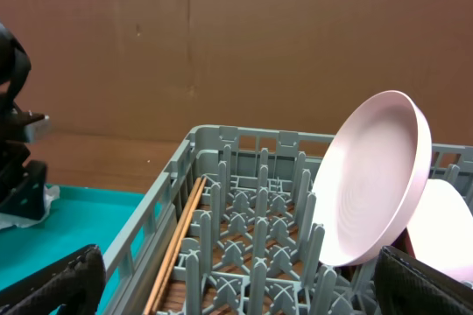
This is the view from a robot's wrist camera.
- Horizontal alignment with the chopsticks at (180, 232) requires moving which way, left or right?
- left
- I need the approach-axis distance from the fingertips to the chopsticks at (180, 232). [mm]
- 195 millimetres
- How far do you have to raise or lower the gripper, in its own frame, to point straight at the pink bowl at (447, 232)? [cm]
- 7.0 centimetres down
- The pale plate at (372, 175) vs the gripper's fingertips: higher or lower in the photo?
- higher
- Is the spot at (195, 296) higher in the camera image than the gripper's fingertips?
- no
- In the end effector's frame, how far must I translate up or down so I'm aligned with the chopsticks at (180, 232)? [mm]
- 149 millimetres down
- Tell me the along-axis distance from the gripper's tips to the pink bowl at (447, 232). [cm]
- 10.0 centimetres
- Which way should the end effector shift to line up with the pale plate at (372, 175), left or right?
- right
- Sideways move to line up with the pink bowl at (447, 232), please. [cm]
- 15.8 centimetres right
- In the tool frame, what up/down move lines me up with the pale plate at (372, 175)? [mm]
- 65 millimetres down
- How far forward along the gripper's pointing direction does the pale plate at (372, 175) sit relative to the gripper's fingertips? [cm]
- 18.2 centimetres
